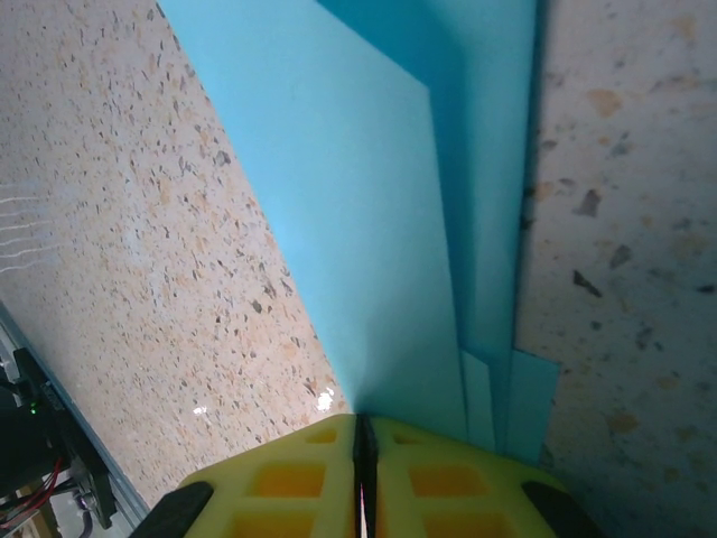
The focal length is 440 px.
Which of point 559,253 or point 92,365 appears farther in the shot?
point 92,365

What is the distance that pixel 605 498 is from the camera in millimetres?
62

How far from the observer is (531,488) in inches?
2.38

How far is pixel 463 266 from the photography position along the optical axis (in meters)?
0.064

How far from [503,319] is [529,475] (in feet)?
0.076

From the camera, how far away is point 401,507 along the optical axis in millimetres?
56

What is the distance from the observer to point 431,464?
6.9cm

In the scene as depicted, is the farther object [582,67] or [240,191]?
[240,191]

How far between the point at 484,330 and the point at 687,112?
3.6 cm

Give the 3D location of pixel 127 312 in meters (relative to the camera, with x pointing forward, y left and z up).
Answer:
(0.183, 0.098, -0.016)

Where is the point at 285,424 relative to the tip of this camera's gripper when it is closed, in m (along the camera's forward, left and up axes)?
(0.025, 0.022, -0.006)

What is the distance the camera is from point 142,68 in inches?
4.58

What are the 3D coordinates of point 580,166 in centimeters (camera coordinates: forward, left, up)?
(5.2, -2.6, 1.3)

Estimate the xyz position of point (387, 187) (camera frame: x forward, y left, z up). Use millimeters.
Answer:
(69, -4, 13)

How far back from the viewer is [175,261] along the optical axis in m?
0.136

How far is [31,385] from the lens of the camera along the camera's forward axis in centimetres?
39.8

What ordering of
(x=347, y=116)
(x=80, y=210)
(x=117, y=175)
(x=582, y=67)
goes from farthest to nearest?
(x=80, y=210), (x=117, y=175), (x=347, y=116), (x=582, y=67)

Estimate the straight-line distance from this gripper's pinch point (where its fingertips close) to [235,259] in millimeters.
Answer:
54

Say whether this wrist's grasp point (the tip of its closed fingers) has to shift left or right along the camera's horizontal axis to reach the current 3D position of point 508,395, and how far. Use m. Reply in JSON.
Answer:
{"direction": "right", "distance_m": 0.021}

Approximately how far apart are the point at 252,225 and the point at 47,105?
14.2 cm

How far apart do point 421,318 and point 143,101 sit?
102 millimetres

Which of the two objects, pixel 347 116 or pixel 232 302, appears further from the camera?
pixel 232 302

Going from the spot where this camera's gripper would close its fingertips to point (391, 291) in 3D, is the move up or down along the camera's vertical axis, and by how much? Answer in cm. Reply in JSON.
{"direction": "up", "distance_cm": 3.1}

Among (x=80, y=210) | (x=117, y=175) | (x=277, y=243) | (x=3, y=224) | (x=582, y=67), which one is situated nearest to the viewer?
(x=582, y=67)

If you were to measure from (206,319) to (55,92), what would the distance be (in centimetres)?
11.6

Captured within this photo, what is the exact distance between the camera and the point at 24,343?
43.3cm
